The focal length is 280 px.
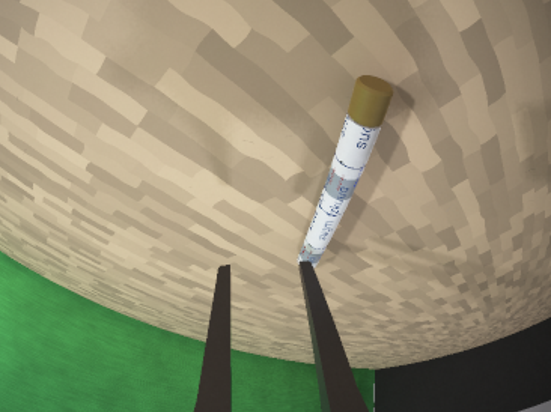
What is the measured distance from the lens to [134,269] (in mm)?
247

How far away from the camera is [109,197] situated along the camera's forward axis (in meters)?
0.154

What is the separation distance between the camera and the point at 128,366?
43.1cm

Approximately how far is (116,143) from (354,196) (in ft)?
0.407

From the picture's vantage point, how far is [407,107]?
0.098 meters

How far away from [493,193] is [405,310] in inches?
8.64

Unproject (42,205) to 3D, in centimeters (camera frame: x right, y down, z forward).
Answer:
(-18.8, 0.3, 17.0)

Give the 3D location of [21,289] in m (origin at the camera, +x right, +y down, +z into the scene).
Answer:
(-0.444, 0.164, 0.332)

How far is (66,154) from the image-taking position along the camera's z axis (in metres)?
0.124

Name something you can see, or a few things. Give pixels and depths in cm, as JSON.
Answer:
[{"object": "marker", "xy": [348, 161], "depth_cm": 10.5}]

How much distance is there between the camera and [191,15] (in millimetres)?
73

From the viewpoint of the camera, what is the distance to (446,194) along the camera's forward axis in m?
0.137

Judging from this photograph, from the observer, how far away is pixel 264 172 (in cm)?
13.1

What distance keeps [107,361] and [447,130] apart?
1.948ft

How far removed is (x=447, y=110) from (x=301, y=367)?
86.8cm
